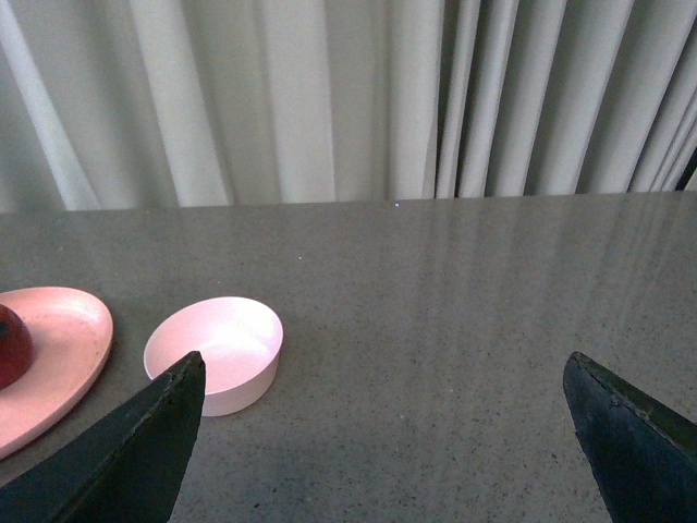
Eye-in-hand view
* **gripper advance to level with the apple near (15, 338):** 9.2 inches
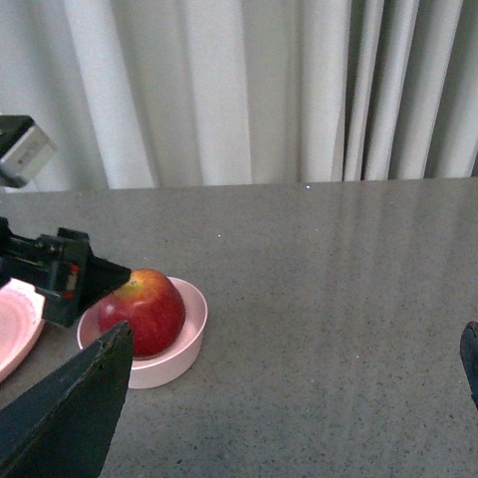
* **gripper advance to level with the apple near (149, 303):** 8.1 inches
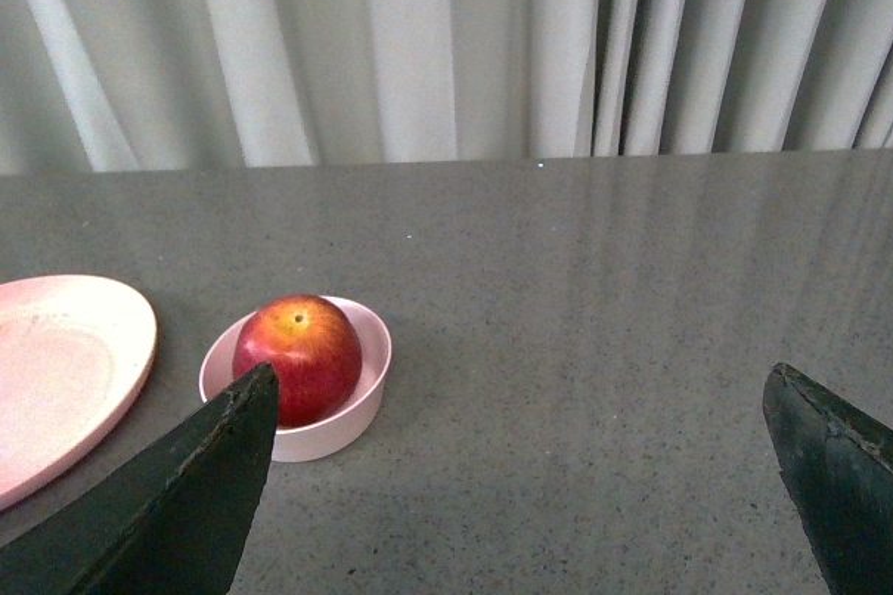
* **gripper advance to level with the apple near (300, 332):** 8.1 inches
